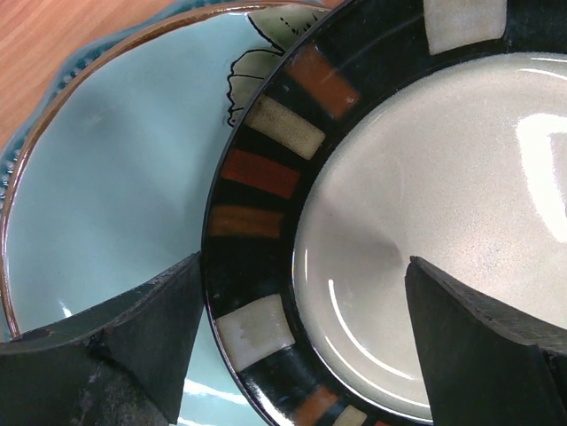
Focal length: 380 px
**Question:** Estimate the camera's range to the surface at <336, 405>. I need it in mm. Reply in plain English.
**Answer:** Close to 152 mm.

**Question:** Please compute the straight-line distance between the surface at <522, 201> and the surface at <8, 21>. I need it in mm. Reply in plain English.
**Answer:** The distance is about 206 mm.

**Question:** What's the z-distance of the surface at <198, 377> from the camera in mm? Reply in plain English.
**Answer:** 156 mm or so.

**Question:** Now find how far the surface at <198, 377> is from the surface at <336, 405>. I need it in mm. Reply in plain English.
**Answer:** About 57 mm apart.

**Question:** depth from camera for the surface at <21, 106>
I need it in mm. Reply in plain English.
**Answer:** 159 mm or so.

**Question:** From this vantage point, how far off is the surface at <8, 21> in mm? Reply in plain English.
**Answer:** Roughly 151 mm from the viewpoint.

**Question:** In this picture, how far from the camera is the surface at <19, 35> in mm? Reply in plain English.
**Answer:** The camera is 152 mm from the surface at <19, 35>.

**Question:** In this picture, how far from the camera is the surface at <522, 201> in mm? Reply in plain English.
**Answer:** I'd estimate 140 mm.

